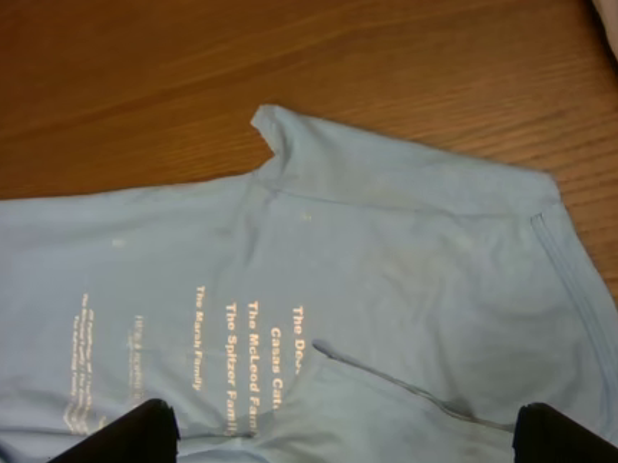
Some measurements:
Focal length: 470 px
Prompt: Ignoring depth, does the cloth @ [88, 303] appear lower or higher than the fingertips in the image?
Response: higher

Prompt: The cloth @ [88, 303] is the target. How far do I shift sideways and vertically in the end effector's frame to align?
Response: left by 0.238m / down by 0.146m

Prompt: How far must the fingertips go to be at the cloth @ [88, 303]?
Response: 0.408m

